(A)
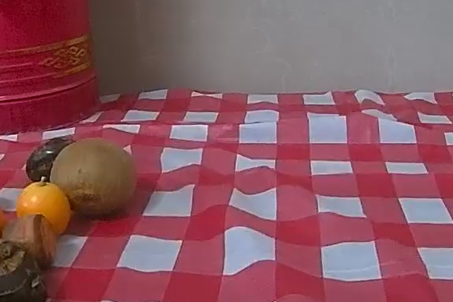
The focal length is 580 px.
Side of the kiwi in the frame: left.
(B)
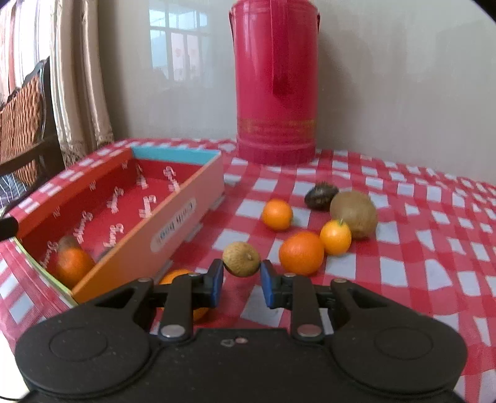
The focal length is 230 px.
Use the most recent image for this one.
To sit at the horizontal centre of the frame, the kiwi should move left.
